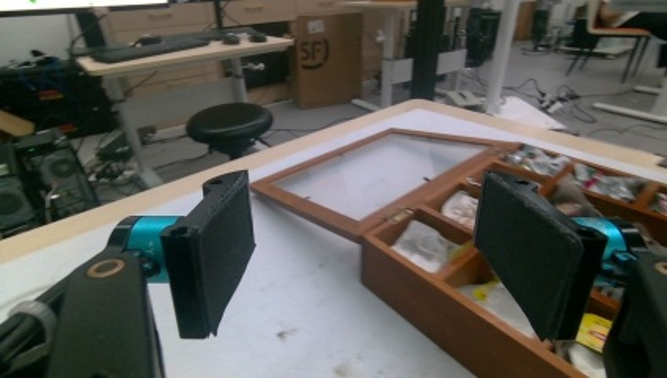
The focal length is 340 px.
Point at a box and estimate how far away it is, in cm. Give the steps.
Location: (324, 59)
Edge pixels: (291, 60), (361, 60)
Apparent span = 361 - 291 = 70 px
Real span ≈ 54.5 cm
Depth = focal length * real span / apparent span = 340 * 54.5 / 70 = 264.7 cm
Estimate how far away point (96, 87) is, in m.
2.29
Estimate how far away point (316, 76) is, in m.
2.60
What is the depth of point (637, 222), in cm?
27.9
